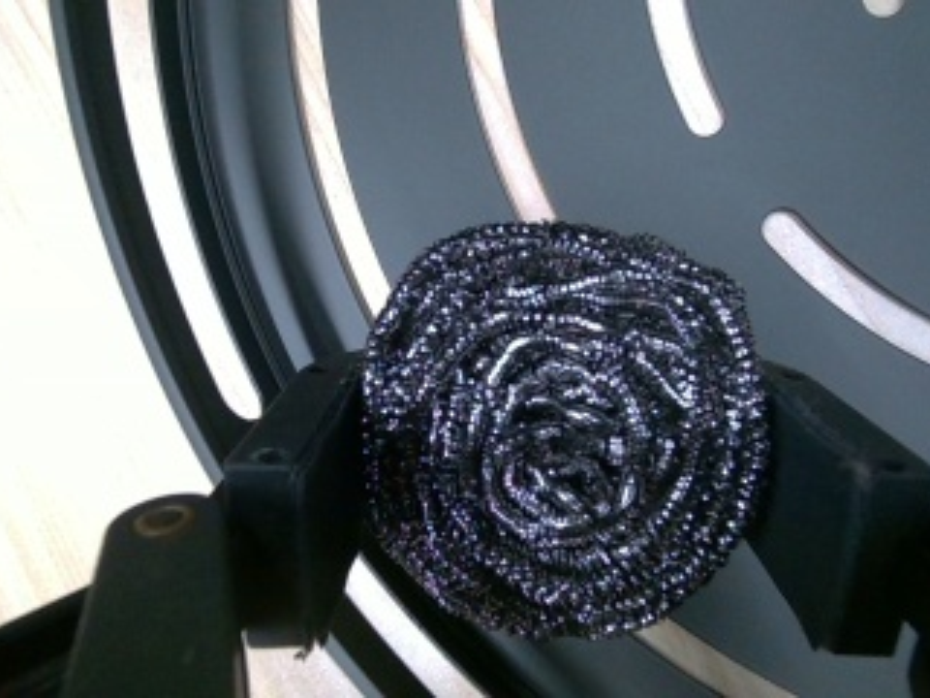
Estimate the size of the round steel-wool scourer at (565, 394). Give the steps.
Physical span ≈ 4.6 cm
Endpoints: (565, 225), (565, 632)
Span in the image = 632 - 225 = 407 px
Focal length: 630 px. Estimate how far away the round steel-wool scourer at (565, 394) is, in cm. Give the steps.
Distance from the camera = focal length * physical span / span in the image = 630 * 4.6 / 407 = 7.1 cm
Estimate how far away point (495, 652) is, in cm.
14.3
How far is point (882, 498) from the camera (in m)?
0.063
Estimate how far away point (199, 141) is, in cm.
14.9
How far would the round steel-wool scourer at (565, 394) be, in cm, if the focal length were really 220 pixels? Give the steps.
Distance from the camera = focal length * physical span / span in the image = 220 * 4.6 / 407 = 2.5 cm
